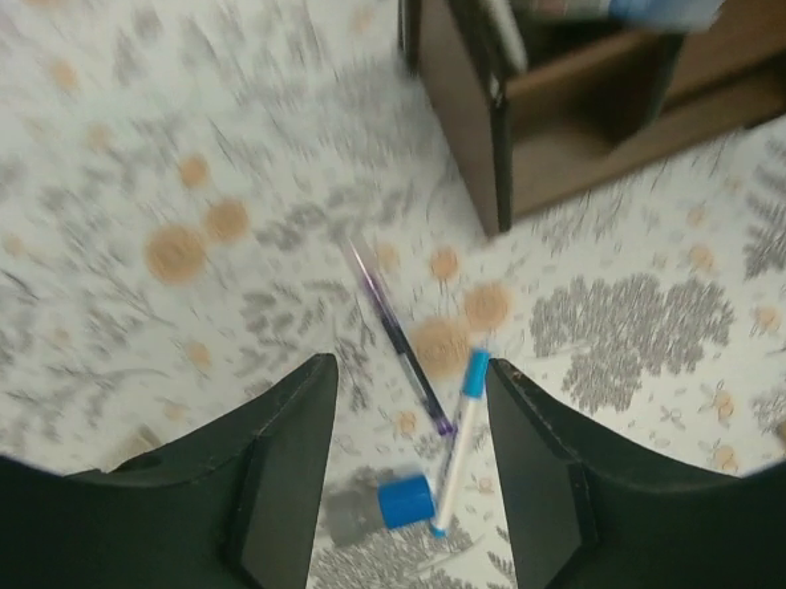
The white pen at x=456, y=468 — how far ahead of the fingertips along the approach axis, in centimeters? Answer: Around 5.0 cm forward.
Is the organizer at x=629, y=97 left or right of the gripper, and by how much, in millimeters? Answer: Looks like 104 mm right.
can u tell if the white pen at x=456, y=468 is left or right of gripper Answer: Right.
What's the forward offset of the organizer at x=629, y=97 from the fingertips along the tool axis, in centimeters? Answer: Roughly 15.4 cm ahead of the tips.
